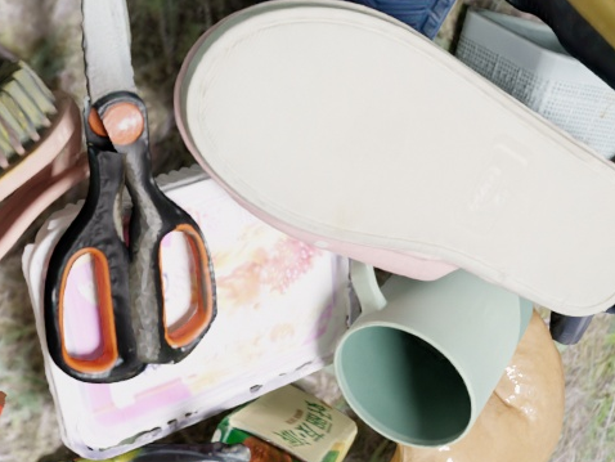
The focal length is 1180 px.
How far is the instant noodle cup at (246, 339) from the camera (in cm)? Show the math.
Edges: (42, 363), (349, 263)
True span: about 16.7 cm
Apparent span = sqrt((349 - 42)^2 + (363 - 263)^2) = 323 px
Distance = focal length * true span / apparent span = 1180 * 16.7 / 323 = 61.0 cm
